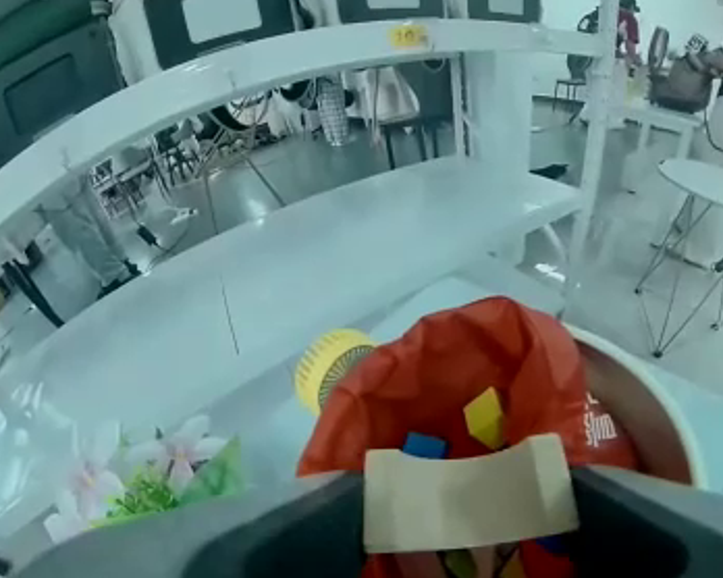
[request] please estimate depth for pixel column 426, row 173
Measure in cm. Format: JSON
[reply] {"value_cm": 102.4}
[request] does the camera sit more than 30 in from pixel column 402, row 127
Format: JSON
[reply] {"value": true}
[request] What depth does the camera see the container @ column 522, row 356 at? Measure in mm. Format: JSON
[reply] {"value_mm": 147}
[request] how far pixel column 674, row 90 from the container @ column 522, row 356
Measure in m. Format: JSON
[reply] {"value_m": 2.095}
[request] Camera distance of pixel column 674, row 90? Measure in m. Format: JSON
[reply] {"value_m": 0.994}
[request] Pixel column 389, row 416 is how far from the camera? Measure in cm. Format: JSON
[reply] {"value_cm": 17.5}
